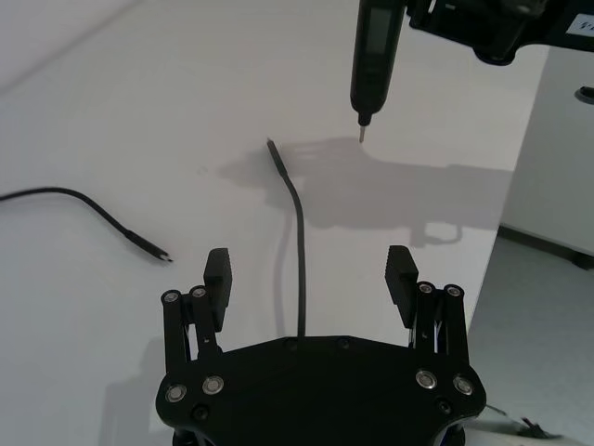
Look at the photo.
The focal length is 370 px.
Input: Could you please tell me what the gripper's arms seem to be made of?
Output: Black metal or plastic, with metal screws.
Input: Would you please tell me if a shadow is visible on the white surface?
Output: Yes, a shadow is visible.
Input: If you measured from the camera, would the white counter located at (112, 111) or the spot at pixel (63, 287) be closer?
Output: the spot at pixel (63, 287)
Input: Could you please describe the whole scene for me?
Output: A black two-fingered gripper is seen from above a smooth white surface, with a dark cable running between its fingers and another dark cable lying to the left. At the top, a dark tool with a thin metal tip points downward and seems to be held by another black mechanism. A grey floor and a pale cabinet-like surface can be seen on the right.
